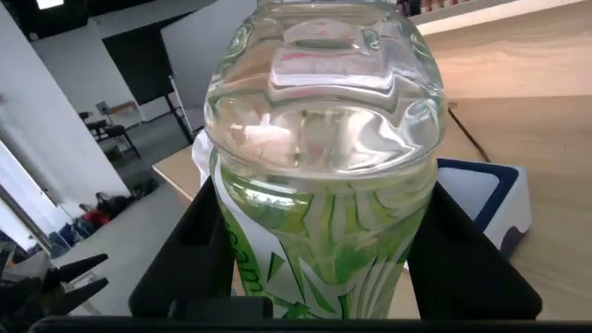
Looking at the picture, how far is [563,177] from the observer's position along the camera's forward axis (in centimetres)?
34.0

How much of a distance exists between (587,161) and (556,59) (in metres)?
0.22

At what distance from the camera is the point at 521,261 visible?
27.4 cm

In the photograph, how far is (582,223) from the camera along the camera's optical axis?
28.3 centimetres

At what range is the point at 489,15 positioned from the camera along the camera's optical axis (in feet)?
1.40

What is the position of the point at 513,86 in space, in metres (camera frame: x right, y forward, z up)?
(0.392, 0.536, 0.144)

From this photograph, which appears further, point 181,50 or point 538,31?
point 181,50

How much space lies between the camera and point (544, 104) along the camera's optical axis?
48.2 centimetres

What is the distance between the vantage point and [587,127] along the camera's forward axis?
1.302 ft

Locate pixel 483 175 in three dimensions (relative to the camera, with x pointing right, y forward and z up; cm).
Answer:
(17.9, 28.5, -0.8)

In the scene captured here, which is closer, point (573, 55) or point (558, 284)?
point (558, 284)

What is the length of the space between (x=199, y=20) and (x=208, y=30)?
4.9 cm

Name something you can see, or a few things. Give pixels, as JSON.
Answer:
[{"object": "bottle", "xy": [324, 185]}]

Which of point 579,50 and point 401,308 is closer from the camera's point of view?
point 401,308

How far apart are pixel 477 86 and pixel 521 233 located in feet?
1.33

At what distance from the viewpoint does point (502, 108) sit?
524mm

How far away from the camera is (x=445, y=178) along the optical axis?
1.003 feet

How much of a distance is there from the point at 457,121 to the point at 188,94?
94.6 centimetres
